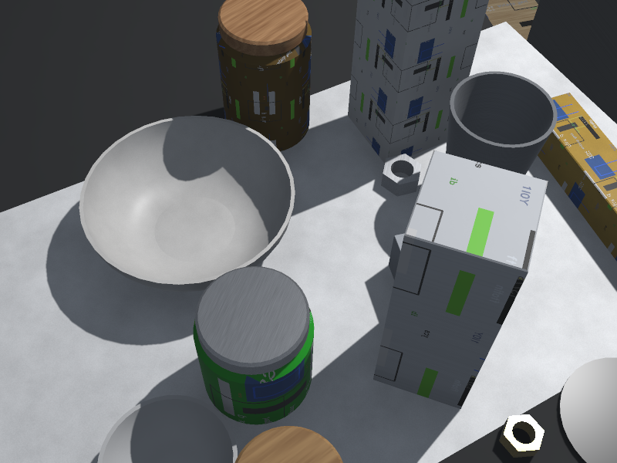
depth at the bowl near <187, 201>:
0.637 meters.
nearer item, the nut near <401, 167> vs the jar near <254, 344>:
The jar.
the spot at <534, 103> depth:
0.586 meters.
